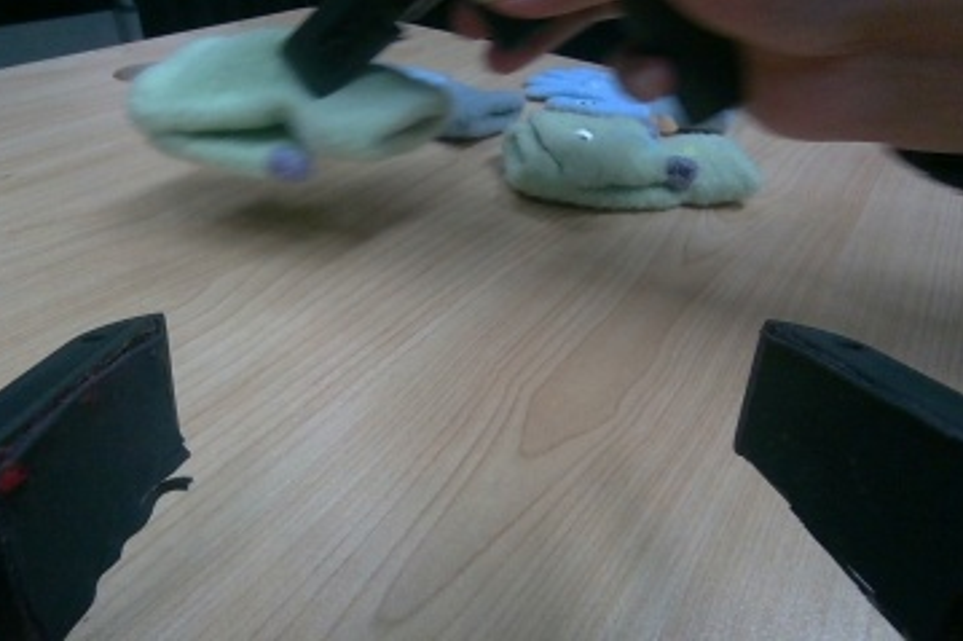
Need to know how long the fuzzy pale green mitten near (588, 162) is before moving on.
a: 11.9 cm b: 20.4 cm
a
